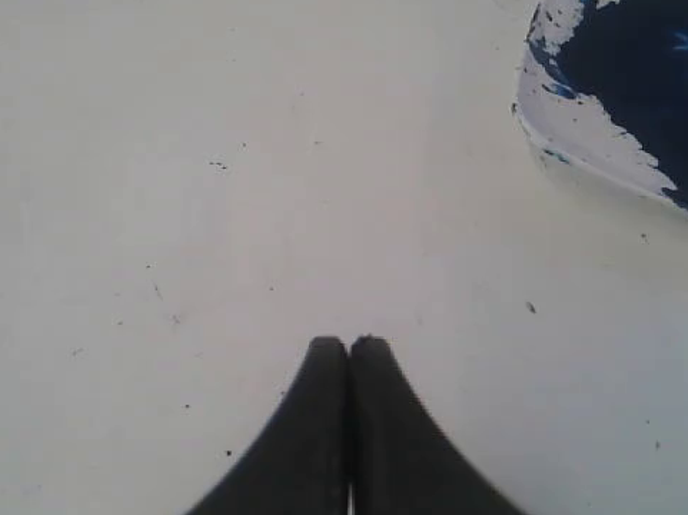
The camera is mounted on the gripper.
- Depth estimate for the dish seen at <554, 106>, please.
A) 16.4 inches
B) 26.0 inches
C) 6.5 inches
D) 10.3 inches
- D)
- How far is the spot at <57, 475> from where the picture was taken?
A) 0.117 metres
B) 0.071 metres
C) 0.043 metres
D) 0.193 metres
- D)
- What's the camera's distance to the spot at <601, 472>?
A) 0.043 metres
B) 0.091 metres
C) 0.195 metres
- C)
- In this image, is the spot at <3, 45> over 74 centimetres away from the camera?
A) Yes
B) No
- B)
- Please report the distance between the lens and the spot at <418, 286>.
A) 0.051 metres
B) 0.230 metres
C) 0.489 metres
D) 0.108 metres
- B)
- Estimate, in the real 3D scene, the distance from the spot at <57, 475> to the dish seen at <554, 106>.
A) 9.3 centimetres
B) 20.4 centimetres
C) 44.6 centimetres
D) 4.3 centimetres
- B)
